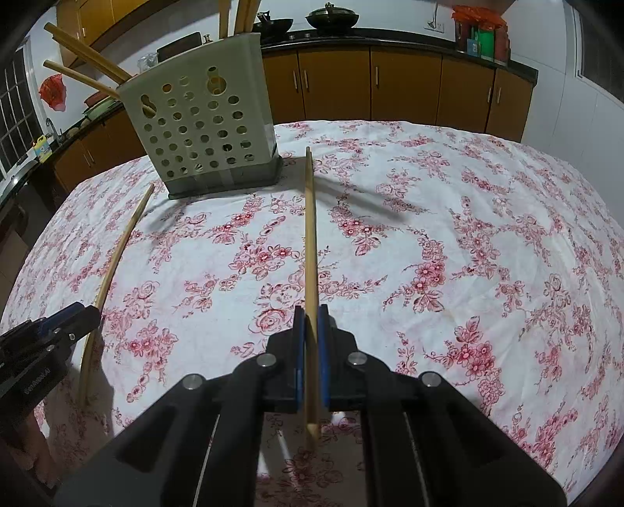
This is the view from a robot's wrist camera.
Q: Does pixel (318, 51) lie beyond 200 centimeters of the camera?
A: no
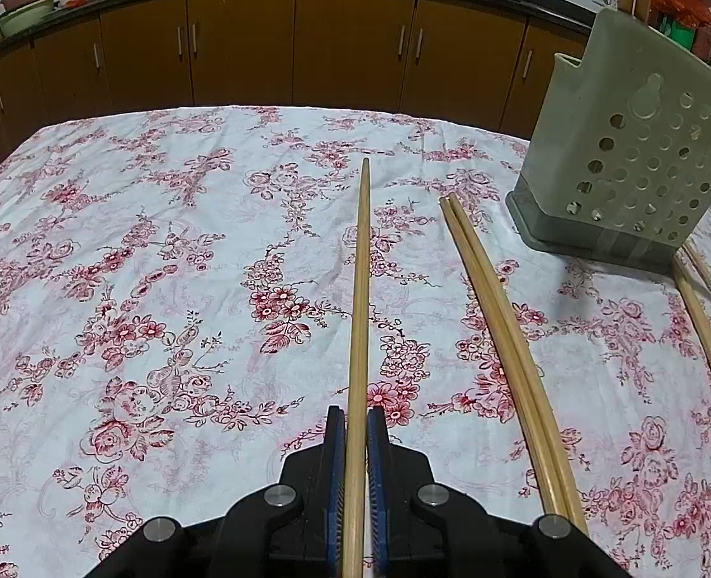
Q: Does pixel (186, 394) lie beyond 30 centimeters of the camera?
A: no
